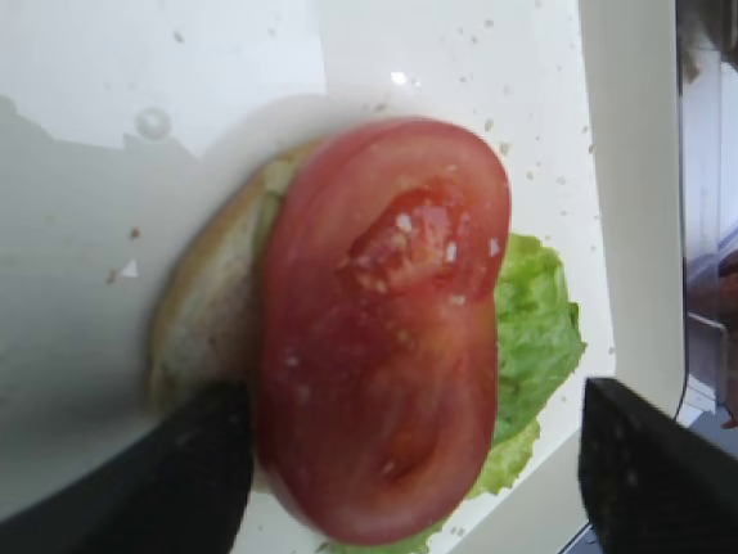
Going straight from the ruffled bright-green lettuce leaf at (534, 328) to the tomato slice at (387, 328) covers 5.3 centimeters.
